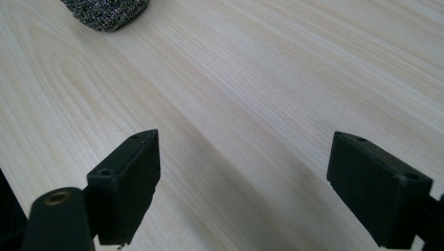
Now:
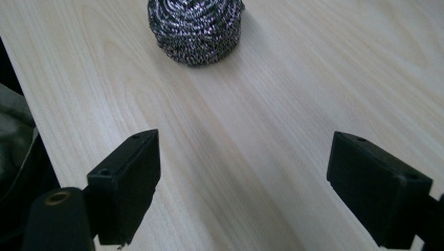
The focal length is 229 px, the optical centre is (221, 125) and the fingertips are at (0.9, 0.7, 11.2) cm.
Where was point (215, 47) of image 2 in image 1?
[118, 2]
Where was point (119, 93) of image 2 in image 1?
[47, 68]
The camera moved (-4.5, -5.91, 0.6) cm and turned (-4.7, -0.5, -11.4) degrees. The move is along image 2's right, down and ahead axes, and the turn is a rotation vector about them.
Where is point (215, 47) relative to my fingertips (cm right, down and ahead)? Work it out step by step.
Match in image 1: (118, 2)
Lens distortion: small
Without the rotation = (118, 2) rotated by (4.7, 0.5, 11.4) degrees = (144, -42)
Shift in y = -42 - 47 = -89 px
Pixels from centre = -42 - 125 = -167 px
Depth = (focal length · move down - pixels from centre · move ahead) / shift = (229 · (-5.91) - (-167) · 0.6) / (-89) = (-1353.39 - (-100.2)) / (-89) = -1253.19 / (-89) = 14.1 cm
Right of the camera = (x - centre x) · depth / focal length = (215 - 221) · 14.1 / 229 = -0.4 cm
Down from the camera = (y - centre y) · depth / focal length = (47 - 125) · 14.1 / 229 = -4.8 cm
Offset = (right, down, depth) - fingertips = (-0.4, -4.8, 14.1) - (0.9, 0.7, 11.2) = (-1.3, -5.5, 2.9) cm
If I closed now, would that point be between the fingertips? no
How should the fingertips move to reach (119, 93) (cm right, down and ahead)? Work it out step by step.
Match in image 1: (47, 68)
Lens distortion: small
Without the rotation = (47, 68) rotated by (4.7, 0.5, 11.4) degrees = (62, 14)
Shift in y = 14 - 93 = -79 px
Pixels from centre = 14 - 125 = -111 px
Depth = (focal length · move down - pixels from centre · move ahead) / shift = (229 · (-5.91) - (-111) · 0.6) / (-79) = (-1353.39 - (-66.6)) / (-79) = -1286.79 / (-79) = 16.3 cm
Right of the camera = (x - centre x) · depth / focal length = (119 - 221) · 16.3 / 229 = -7.3 cm
Down from the camera = (y - centre y) · depth / focal length = (93 - 125) · 16.3 / 229 = -2.3 cm
Offset = (right, down, depth) - fingertips = (-7.3, -2.3, 16.3) - (0.9, 0.7, 11.2) = (-8.2, -3.0, 5.1) cm
If I closed now, would that point be between the fingertips? no
